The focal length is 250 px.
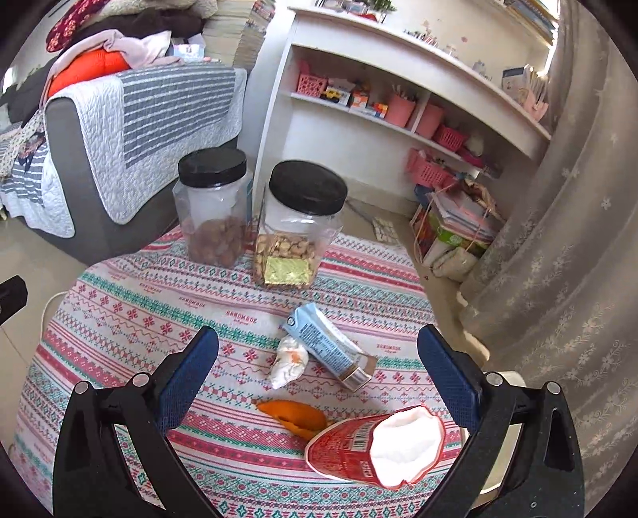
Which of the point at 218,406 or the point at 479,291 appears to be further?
the point at 479,291

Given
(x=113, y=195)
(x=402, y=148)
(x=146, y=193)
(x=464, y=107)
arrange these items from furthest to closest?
(x=402, y=148) > (x=464, y=107) > (x=146, y=193) > (x=113, y=195)

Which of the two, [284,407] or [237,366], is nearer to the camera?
[284,407]

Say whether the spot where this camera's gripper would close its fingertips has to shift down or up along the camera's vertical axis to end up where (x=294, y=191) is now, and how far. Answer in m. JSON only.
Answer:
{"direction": "up", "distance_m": 0.107}

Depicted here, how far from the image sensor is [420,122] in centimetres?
78.7

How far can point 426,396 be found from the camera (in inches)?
11.12

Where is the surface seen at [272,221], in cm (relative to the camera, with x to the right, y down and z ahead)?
(-5.2, -4.3, 26.9)

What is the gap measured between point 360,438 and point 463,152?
3.424 ft

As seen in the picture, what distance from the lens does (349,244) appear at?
46.4 centimetres

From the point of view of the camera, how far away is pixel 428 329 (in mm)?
97

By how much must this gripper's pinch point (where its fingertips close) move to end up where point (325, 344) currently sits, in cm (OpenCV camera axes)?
(0.6, 5.6, 13.0)

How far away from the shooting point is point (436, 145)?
2.715 ft

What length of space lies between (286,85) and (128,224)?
613 millimetres

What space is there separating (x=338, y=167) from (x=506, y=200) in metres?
0.794

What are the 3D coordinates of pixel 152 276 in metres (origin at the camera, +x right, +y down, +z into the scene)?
(-0.249, 0.024, 0.306)

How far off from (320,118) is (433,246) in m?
0.736

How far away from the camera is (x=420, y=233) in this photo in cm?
104.5

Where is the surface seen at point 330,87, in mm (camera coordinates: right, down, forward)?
(41, -641, 752)

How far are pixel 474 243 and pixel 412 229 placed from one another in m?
0.376

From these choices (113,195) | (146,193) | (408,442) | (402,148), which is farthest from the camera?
(402,148)

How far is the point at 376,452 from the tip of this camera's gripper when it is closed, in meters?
0.119

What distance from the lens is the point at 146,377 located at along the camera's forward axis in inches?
2.41

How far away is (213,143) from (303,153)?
48.1cm

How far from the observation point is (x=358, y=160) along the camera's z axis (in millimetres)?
1093

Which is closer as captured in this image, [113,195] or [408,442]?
[408,442]

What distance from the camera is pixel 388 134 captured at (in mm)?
981

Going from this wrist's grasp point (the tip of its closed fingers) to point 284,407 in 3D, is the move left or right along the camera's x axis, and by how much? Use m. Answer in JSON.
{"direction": "left", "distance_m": 0.038}
